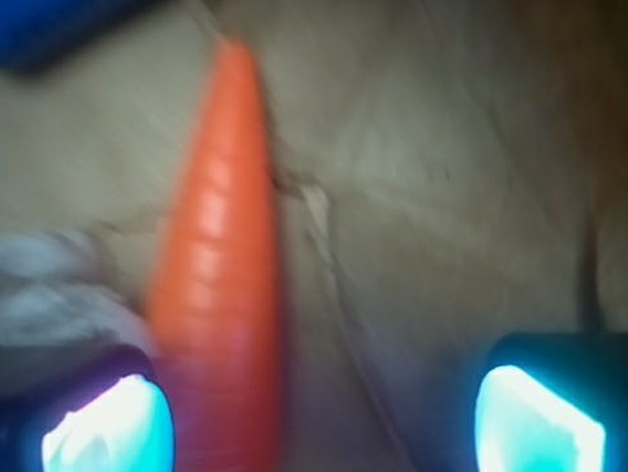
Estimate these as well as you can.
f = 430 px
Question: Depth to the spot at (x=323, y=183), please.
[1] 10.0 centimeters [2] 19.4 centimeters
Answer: [1] 10.0 centimeters

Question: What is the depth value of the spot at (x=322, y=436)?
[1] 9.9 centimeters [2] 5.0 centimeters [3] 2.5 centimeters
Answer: [1] 9.9 centimeters

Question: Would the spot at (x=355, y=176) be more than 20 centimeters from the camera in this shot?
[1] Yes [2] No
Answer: [2] No

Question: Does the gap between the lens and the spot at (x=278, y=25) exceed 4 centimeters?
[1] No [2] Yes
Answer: [2] Yes

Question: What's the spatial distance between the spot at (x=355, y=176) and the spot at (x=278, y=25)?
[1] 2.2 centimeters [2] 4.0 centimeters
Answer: [2] 4.0 centimeters

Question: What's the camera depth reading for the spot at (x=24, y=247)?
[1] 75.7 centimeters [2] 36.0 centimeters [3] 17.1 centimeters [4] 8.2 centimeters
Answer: [4] 8.2 centimeters

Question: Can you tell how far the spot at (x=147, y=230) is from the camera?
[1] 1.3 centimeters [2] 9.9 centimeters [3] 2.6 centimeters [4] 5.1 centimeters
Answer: [2] 9.9 centimeters

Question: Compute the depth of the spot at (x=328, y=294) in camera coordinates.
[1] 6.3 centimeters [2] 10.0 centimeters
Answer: [2] 10.0 centimeters

